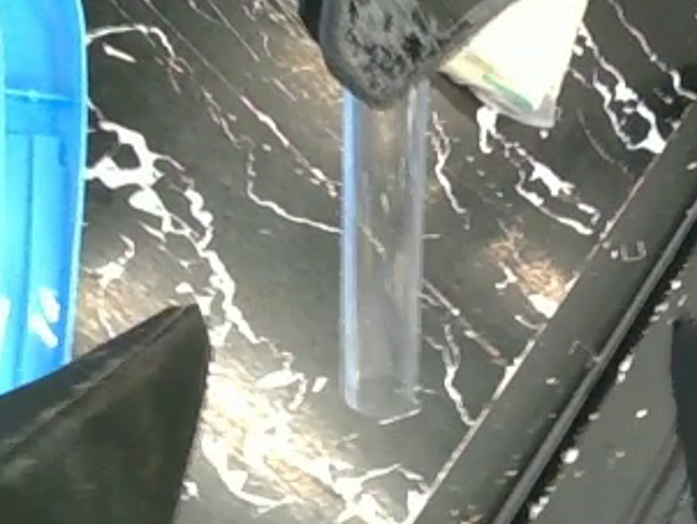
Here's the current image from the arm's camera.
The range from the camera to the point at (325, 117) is 35.8 centimetres.
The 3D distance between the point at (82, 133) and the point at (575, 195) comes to 21.4 centimetres.
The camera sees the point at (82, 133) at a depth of 30.3 centimetres.
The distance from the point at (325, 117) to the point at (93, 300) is 11.1 centimetres.
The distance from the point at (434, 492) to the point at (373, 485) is 2.8 centimetres.
